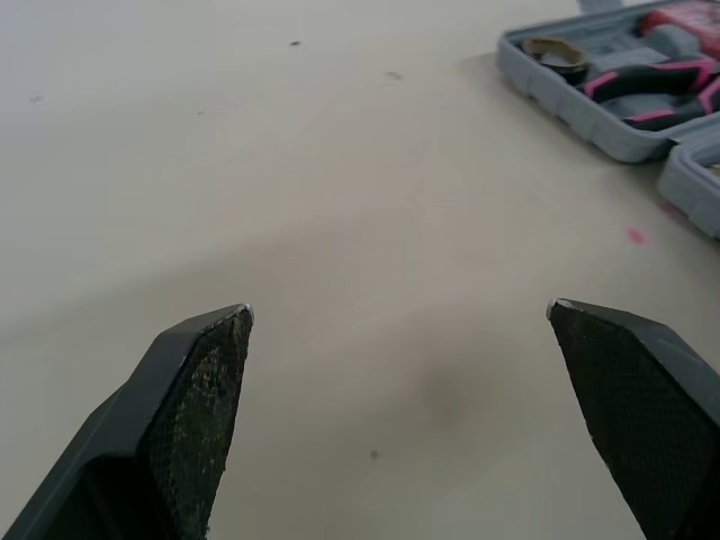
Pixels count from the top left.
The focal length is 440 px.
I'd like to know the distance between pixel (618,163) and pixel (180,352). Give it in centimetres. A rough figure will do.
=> 23 centimeters.
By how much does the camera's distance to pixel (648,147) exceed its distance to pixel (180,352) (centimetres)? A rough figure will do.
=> 14 centimeters.
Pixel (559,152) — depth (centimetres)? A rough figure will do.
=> 22 centimeters.
